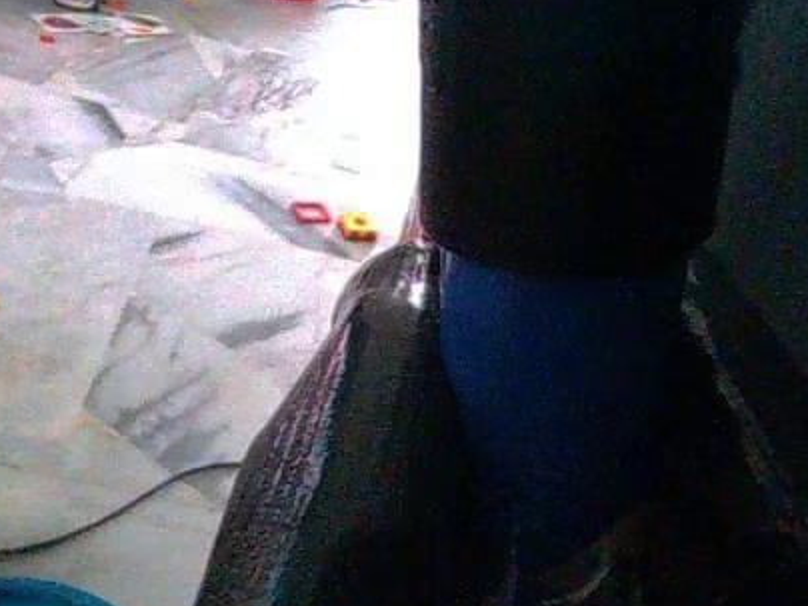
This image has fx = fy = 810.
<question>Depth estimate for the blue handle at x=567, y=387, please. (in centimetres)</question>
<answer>6 cm</answer>
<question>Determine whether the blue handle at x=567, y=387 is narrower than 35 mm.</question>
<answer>Yes</answer>
